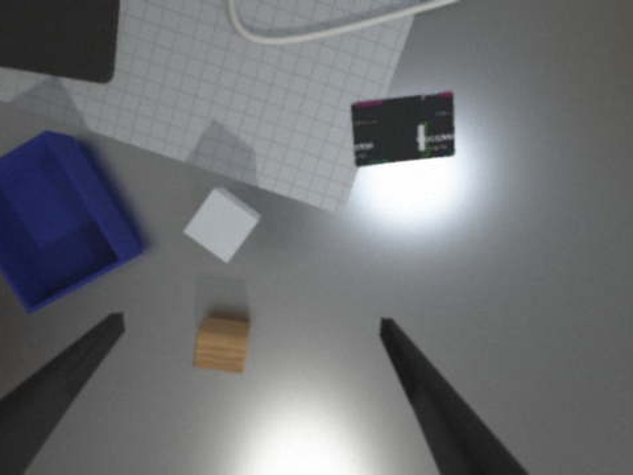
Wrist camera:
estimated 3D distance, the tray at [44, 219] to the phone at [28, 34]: 15 centimeters
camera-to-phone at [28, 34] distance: 27 centimeters
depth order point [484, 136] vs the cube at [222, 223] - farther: Point [484, 136]
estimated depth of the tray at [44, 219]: 30 centimeters
